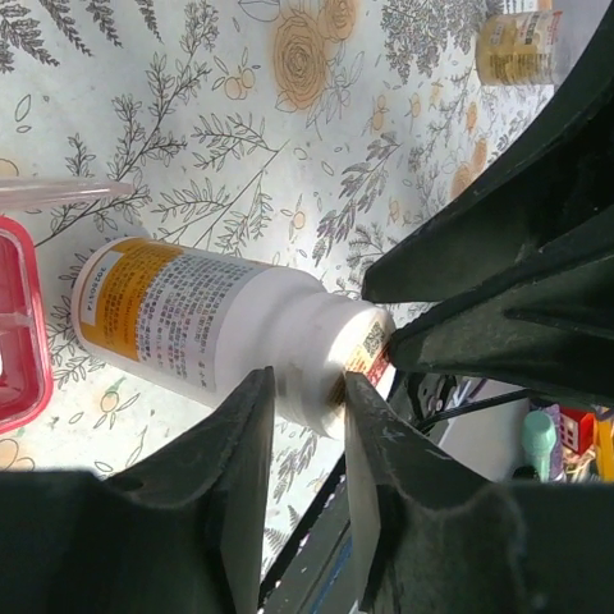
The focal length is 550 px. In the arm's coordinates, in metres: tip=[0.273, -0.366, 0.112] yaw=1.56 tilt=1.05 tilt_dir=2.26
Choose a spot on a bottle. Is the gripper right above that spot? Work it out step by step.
Bottle: pixel (193, 316)
Spot straight below the gripper: (306, 381)
Offset right in the image ≈ -0.007 m
Offset up in the image ≈ 0.014 m
Image right, in the arm's axes = (cos(yaw), sin(yaw)) = (cos(1.56), sin(1.56)) = (0.011, 1.000)
Image up, in the arm's axes = (-sin(yaw), cos(yaw)) = (-1.000, 0.011)
Move = offset right × image right + offset up × image up = -0.007 × (0.011, 1.000) + 0.014 × (-1.000, 0.011) = (-0.014, -0.007) m
New position = tip + move = (0.273, -0.366) + (-0.014, -0.007) = (0.259, -0.373) m
Length of the move = √((-0.014)² + (-0.007)²) = 0.016 m
Lined up (within 0.02 m)? 0.016 < 0.02, so yes
